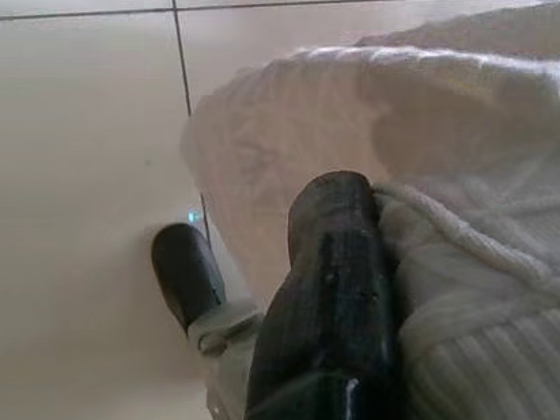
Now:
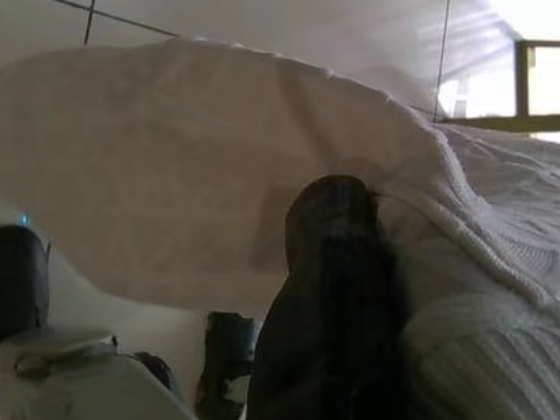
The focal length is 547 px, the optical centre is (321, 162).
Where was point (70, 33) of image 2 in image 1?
[164, 40]
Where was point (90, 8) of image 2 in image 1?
[173, 9]
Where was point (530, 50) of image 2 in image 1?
out of view
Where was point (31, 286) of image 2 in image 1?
[204, 272]
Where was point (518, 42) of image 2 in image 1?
out of view
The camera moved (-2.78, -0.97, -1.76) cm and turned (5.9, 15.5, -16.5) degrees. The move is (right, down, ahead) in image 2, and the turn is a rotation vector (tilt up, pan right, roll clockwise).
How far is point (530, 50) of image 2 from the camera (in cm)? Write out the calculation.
Match in image 1: out of view, so can't triangulate
Depth by eye ~ 107.1 cm
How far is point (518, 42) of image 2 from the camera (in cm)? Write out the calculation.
Match in image 1: out of view, so can't triangulate
Depth by eye ~ 104.2 cm
